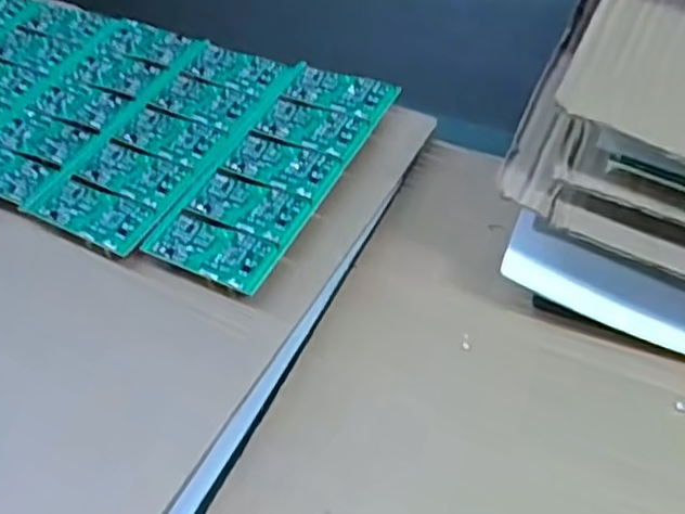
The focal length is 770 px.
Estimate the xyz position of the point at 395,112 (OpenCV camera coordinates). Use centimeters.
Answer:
(3.3, -9.1, 48.6)

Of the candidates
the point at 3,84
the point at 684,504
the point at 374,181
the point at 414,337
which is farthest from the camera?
the point at 3,84

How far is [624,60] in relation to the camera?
1.192ft

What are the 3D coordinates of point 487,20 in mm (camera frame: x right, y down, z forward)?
(117, -192, 628)

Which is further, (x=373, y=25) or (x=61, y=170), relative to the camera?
(x=373, y=25)

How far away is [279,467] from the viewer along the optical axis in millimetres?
366

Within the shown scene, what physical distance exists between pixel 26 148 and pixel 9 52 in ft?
0.368

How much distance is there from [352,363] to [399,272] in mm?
67

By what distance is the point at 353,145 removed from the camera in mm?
460

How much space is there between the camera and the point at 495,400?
38.4 centimetres

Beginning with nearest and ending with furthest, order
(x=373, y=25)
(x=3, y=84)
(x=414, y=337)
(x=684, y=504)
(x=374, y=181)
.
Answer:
(x=684, y=504) < (x=414, y=337) < (x=374, y=181) < (x=3, y=84) < (x=373, y=25)

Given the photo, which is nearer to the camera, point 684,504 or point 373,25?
point 684,504

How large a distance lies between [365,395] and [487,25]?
1.189ft

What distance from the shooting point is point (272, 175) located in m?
0.450

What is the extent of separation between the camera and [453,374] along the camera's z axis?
0.396m

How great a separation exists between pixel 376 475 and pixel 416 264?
135 mm

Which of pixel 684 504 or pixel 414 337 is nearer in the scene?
pixel 684 504

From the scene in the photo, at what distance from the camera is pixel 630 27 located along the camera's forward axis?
37.8 cm

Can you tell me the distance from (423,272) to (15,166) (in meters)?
0.257

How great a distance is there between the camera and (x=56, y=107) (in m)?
0.500

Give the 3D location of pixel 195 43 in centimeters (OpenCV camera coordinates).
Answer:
(-10.2, -14.9, 53.3)

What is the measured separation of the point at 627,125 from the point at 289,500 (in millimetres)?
226

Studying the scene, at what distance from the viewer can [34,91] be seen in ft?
1.693
